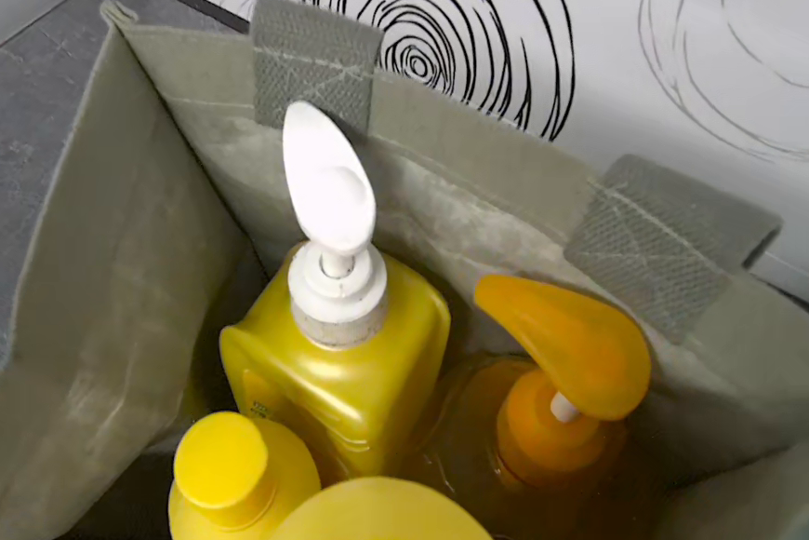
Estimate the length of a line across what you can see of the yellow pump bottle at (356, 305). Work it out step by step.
Real span ≈ 7.1 cm
Endpoints: (272, 280), (447, 332)
Apparent span = sqrt((447 - 272)^2 + (332 - 280)^2) = 183 px
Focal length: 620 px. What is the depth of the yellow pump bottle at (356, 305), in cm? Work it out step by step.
Distance from the camera = focal length * real span / apparent span = 620 * 7.1 / 183 = 24.1 cm
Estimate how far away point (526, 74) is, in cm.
53.9
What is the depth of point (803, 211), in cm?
46.9
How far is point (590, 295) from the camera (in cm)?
18.8
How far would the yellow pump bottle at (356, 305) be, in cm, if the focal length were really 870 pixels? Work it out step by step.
Distance from the camera = focal length * real span / apparent span = 870 * 7.1 / 183 = 33.8 cm
